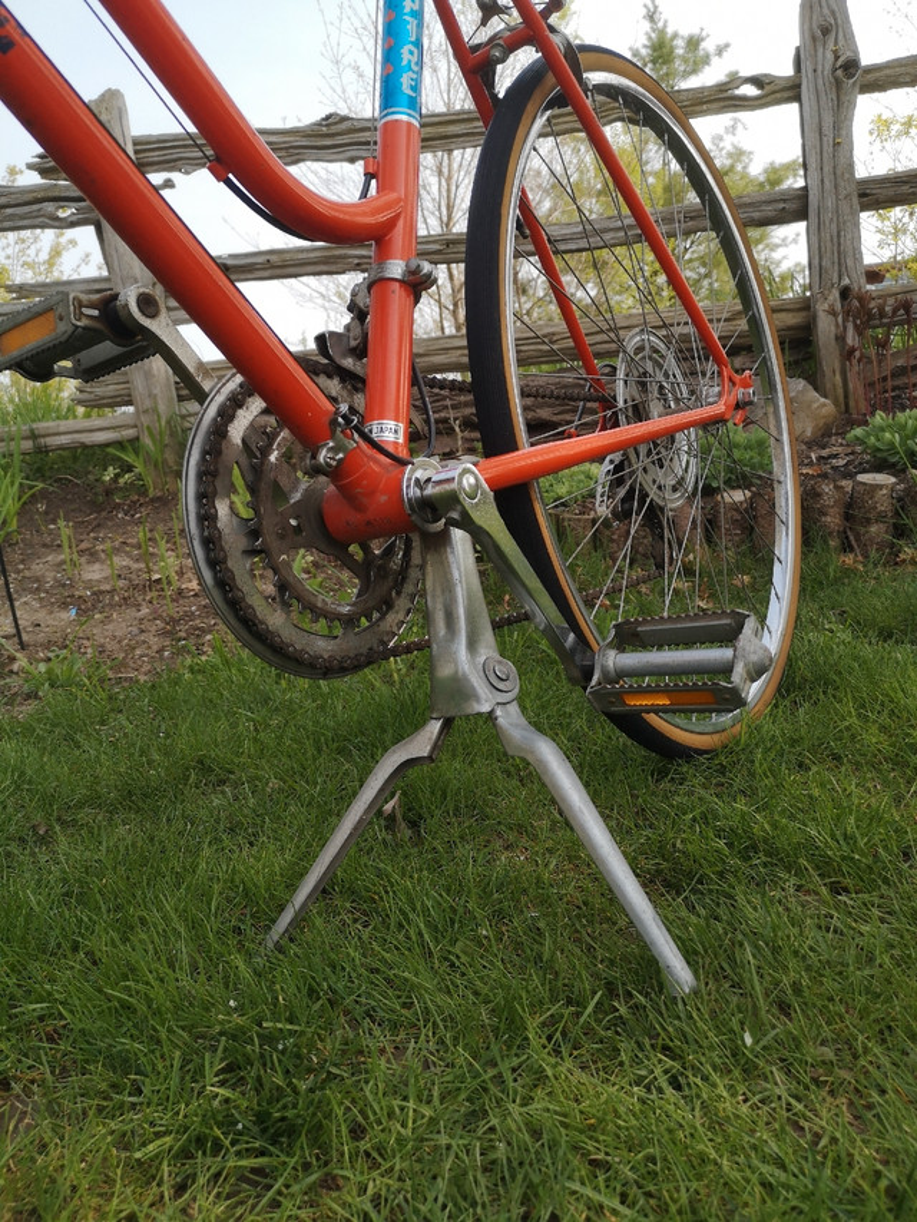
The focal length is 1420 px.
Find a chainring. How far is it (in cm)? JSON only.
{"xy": [287, 545], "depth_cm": 90.9}
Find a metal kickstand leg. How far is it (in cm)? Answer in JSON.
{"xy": [495, 698], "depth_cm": 87.6}
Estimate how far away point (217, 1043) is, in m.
0.823
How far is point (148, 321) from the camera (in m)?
0.871
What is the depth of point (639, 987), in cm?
83.9
